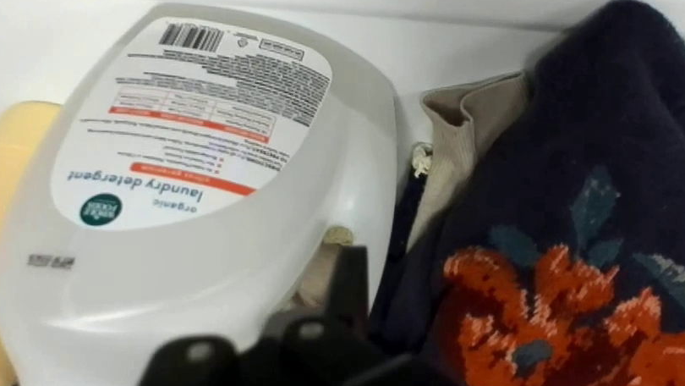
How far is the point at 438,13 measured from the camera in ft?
1.184

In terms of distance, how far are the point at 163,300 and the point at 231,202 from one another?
2.26 inches

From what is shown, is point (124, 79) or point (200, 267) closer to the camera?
point (200, 267)

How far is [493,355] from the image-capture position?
37.9 centimetres

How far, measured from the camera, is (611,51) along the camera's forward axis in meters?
0.324

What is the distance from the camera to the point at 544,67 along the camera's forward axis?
344mm

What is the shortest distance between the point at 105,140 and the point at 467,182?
0.227 metres

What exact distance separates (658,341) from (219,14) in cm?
35.2

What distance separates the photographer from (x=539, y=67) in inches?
13.68

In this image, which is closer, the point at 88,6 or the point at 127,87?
the point at 127,87

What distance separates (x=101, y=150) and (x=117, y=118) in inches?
0.82

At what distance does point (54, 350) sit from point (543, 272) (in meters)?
0.270

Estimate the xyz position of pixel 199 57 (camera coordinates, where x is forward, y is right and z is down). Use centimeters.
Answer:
(36.7, -8.0, -7.7)

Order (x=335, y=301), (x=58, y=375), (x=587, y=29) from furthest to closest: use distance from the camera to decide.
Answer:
(x=587, y=29), (x=58, y=375), (x=335, y=301)

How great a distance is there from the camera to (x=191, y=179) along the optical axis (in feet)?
1.030

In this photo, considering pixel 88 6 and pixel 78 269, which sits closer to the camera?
pixel 78 269

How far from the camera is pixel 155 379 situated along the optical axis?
0.343 feet

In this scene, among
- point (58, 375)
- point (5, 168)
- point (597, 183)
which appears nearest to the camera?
point (58, 375)

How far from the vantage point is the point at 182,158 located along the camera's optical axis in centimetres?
32.0

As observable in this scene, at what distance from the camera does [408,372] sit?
0.095 m

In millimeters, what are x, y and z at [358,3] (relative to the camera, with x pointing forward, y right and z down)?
(367, 10, -111)

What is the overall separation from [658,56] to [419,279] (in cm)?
20.4

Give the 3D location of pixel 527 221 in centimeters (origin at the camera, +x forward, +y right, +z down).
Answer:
(39.6, 12.1, 1.9)
